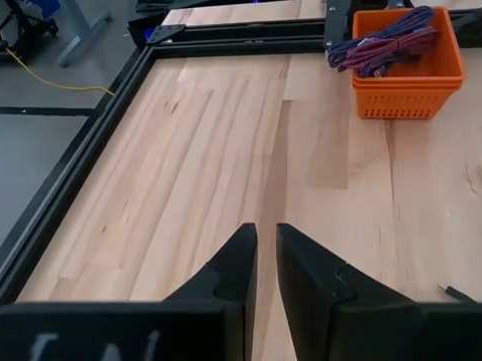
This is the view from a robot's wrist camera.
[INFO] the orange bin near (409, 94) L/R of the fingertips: right
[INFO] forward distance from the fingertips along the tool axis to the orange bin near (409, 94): 29 cm
